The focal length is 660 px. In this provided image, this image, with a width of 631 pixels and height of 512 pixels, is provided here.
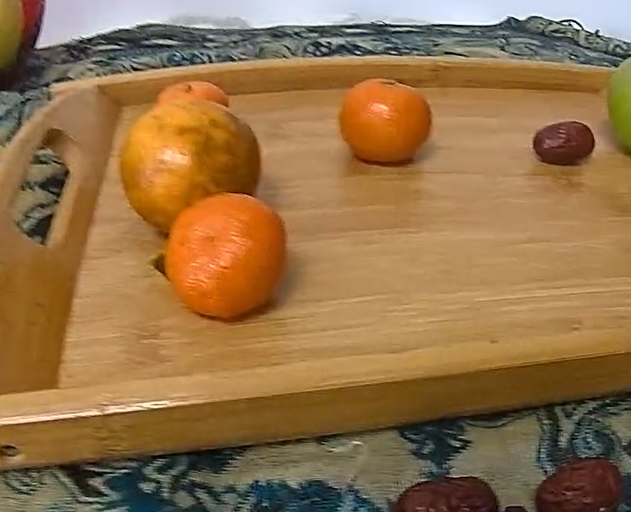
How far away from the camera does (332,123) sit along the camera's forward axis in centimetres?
33.9

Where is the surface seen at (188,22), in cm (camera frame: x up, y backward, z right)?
(24.1, -64.3, -13.3)

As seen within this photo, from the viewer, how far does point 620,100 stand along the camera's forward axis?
0.311 meters

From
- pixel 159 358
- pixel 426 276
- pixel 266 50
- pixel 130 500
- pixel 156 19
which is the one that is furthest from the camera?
pixel 156 19

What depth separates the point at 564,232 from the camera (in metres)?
0.261

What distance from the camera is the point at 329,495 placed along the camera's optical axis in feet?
0.567

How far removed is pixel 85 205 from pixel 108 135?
0.072 meters

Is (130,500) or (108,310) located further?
(108,310)

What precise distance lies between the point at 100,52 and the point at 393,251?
0.366 metres

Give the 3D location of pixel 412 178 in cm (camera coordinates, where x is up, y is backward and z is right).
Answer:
(3.5, -29.2, 4.2)

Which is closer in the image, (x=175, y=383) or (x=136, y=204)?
(x=175, y=383)

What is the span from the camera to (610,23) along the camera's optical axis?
2.243 ft

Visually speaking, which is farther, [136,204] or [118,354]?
[136,204]

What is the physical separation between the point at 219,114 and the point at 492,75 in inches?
8.34

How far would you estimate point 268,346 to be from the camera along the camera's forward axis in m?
0.207

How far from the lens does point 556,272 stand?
24.0 centimetres

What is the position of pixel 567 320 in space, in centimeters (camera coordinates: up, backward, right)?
(-2.1, -21.8, 8.7)

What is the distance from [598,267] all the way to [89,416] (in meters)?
0.192

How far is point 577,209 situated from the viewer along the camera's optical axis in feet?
0.907

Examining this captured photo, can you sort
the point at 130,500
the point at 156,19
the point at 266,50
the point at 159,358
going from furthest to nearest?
the point at 156,19 → the point at 266,50 → the point at 159,358 → the point at 130,500

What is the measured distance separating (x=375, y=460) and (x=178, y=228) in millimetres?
94

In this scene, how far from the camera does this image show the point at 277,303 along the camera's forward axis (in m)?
0.224

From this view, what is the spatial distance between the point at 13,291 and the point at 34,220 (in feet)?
0.292
